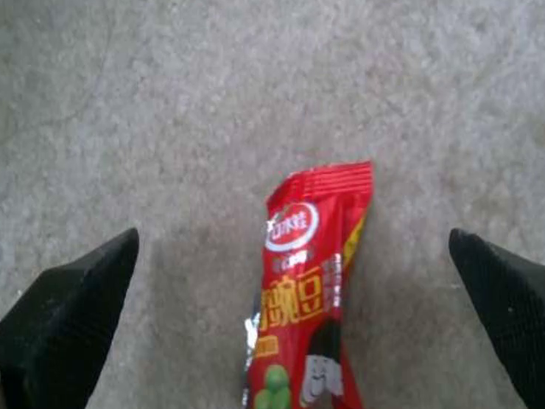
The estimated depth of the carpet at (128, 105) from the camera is 14 centimeters.
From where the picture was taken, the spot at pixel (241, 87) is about 14 centimeters away.
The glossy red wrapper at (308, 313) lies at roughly 12 centimeters from the camera.
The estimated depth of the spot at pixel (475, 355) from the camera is 13 centimeters.
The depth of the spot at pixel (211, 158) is 14 centimeters.
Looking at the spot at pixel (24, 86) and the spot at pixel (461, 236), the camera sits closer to the spot at pixel (461, 236).
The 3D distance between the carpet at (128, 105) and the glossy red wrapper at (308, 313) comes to 9 centimeters.
